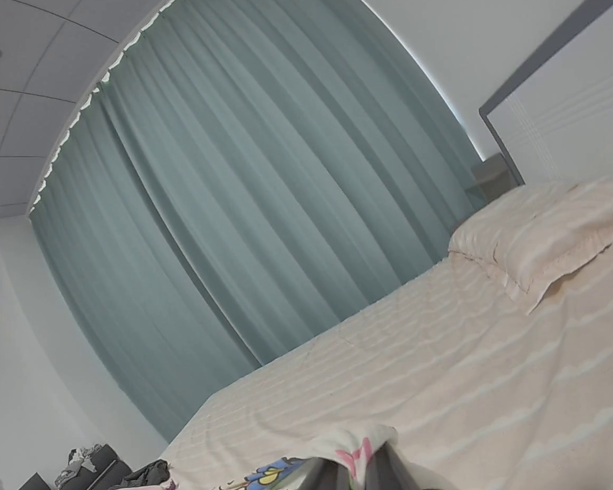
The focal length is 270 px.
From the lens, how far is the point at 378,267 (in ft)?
4.637

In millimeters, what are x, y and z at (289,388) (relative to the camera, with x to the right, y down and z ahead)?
(-66, 460, 816)

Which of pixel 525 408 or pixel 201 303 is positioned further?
pixel 201 303

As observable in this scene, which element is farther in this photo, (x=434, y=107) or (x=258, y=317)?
(x=258, y=317)

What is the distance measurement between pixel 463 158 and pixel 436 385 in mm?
1318

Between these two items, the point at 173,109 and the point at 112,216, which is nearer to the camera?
the point at 173,109

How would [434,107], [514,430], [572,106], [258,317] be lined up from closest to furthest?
[514,430], [572,106], [434,107], [258,317]

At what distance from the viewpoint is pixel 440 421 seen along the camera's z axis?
0.966 ft

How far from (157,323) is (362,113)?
1935mm

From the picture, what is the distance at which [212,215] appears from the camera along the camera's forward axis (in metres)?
1.637

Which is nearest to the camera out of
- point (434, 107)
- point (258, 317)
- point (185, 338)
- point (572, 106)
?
point (572, 106)

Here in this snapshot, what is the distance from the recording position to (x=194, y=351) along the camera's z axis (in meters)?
1.817

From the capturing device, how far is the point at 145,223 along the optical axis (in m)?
1.793

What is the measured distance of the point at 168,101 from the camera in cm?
165.0

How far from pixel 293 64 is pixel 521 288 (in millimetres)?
1560

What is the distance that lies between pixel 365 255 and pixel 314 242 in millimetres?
285

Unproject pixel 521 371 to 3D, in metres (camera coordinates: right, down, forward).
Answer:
(0.289, 0.162, 0.271)

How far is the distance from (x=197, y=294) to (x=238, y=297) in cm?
31.0

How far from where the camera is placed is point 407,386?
0.428 metres

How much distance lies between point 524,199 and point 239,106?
1.484 metres

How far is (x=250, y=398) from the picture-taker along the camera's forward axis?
0.963 m

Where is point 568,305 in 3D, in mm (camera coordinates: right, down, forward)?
(412, 78, 304)

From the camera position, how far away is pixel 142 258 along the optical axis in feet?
6.023
